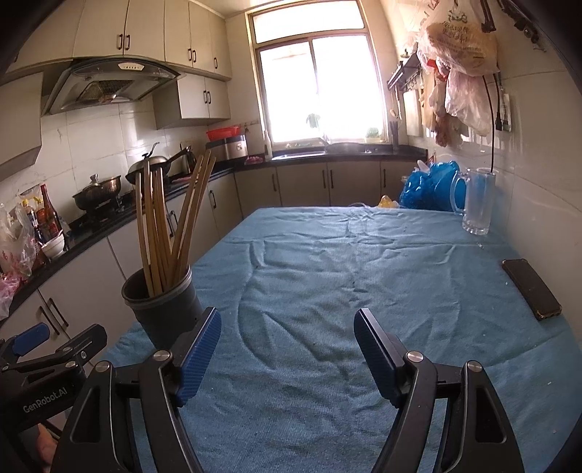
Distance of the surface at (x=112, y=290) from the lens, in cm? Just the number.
72.1
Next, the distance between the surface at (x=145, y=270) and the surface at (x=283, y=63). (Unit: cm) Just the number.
233.2
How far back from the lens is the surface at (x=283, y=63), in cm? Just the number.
161.4
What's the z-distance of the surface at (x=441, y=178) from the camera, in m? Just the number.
0.606
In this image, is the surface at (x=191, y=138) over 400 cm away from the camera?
no
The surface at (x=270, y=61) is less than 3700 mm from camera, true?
yes
